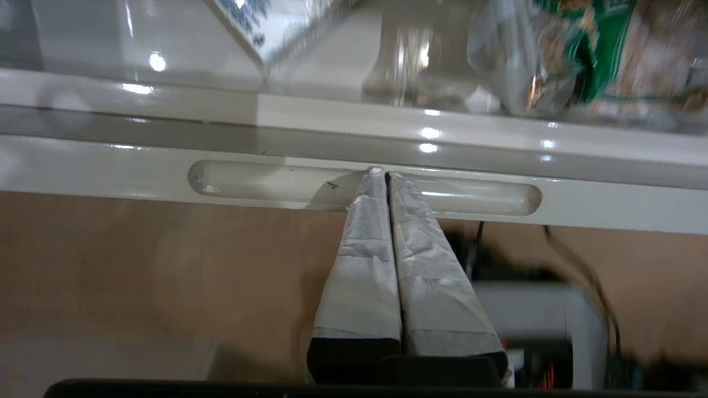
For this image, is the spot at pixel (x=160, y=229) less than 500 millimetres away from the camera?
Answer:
no
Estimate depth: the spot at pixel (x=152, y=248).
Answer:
758 millimetres
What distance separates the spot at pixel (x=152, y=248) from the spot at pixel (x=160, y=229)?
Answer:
44 millimetres
